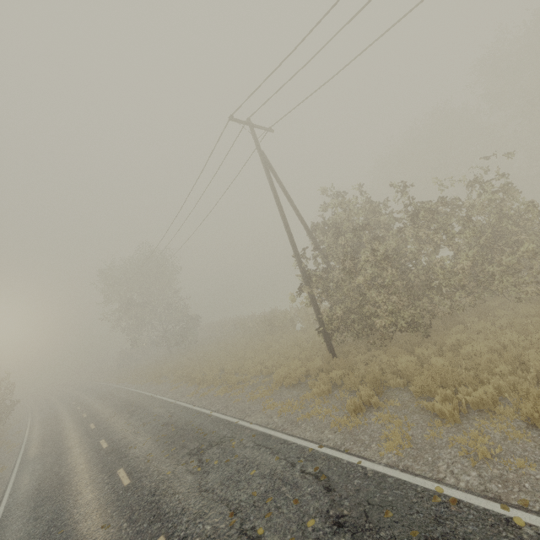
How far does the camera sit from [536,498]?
4109mm

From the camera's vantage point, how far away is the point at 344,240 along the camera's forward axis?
1135 centimetres

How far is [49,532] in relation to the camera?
770 cm

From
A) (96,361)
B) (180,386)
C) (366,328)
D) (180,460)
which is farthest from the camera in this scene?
(96,361)

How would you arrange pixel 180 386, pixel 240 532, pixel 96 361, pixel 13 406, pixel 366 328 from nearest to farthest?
1. pixel 240 532
2. pixel 366 328
3. pixel 180 386
4. pixel 13 406
5. pixel 96 361

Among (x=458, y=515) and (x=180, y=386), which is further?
(x=180, y=386)

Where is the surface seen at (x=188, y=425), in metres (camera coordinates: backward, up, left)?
(-11.23, -6.48, 3.39)

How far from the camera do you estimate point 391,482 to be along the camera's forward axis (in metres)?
5.14

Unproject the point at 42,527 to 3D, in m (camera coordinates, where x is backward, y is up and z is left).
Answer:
(-8.09, -7.72, 6.81)

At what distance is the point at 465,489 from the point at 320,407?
4.84m

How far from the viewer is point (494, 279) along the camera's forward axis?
942cm

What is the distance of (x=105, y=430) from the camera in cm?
1472

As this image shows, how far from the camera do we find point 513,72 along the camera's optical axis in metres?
26.6

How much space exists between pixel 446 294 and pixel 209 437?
10.3 m

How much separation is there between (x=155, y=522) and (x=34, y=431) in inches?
948

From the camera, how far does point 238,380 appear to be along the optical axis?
1494 centimetres

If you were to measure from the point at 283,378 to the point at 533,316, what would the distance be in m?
9.58

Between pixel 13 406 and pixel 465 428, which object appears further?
pixel 13 406

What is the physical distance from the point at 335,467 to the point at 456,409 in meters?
3.11

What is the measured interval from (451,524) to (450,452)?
1.71 meters

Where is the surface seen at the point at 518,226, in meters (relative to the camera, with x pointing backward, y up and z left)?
(-10.67, 1.72, -9.82)

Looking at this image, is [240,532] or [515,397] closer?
[240,532]
